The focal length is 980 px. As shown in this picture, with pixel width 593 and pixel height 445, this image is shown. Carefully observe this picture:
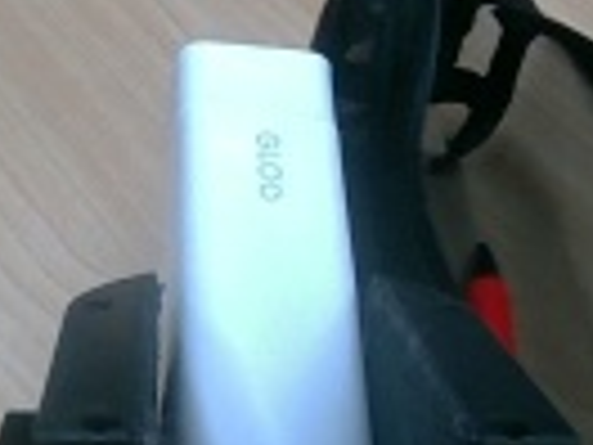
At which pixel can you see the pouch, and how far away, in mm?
(586, 137), 263 mm

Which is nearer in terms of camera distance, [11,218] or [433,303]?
[433,303]

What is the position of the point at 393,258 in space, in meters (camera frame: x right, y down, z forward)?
(0.016, 0.007, 0.176)

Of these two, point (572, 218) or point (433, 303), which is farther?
point (572, 218)

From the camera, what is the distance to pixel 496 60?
0.293 m

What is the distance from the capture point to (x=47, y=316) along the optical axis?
0.244 meters

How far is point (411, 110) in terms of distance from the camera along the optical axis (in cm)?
20.6

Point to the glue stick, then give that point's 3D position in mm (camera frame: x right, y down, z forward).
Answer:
[249, 195], at (-6, -3, 128)

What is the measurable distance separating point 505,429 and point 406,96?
14.1 centimetres

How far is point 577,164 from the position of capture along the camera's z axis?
0.879 ft

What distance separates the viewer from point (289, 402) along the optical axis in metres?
0.099

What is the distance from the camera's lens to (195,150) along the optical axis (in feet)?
0.441

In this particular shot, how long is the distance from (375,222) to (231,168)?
58 mm

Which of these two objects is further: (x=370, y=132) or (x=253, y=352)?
(x=370, y=132)

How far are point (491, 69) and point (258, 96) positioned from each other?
16.2 cm

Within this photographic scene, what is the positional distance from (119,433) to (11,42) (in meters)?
0.264

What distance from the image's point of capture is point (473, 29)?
11.31 inches

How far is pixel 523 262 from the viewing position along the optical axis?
0.288 meters

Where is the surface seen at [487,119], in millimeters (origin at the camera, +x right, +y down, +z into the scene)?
(55, -30, 305)
